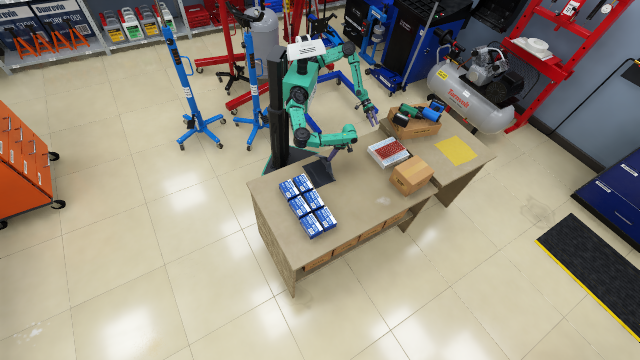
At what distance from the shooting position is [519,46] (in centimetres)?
290.5

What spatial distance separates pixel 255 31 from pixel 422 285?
2.760 m

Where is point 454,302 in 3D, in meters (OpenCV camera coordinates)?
(1.006, 0.916, 2.145)

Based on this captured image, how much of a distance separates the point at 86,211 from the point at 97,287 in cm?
67.9

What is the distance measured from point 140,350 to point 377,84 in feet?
11.370

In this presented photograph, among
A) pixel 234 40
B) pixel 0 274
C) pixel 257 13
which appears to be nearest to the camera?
pixel 0 274

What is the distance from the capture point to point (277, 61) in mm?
1625

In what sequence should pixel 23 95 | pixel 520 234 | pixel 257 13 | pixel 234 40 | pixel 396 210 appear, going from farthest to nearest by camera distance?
pixel 234 40, pixel 23 95, pixel 257 13, pixel 520 234, pixel 396 210

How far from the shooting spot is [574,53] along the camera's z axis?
2.837 metres

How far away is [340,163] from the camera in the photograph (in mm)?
1927

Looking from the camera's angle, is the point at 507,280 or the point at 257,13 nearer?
the point at 507,280

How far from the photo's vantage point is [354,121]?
3.201m

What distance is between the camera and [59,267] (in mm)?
2060

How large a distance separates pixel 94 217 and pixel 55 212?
1.027ft

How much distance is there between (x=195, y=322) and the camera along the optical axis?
193.0 centimetres

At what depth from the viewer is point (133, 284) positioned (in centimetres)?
203.5

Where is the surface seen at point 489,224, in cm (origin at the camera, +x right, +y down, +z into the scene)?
(151.7, 39.8, 256.6)

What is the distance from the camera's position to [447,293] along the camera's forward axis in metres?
2.180

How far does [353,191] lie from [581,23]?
9.468 ft

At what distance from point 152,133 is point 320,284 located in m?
2.204

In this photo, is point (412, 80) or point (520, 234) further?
point (412, 80)

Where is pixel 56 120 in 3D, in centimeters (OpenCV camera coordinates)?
(-262.1, -59.2, 285.3)

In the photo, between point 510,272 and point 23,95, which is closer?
point 510,272
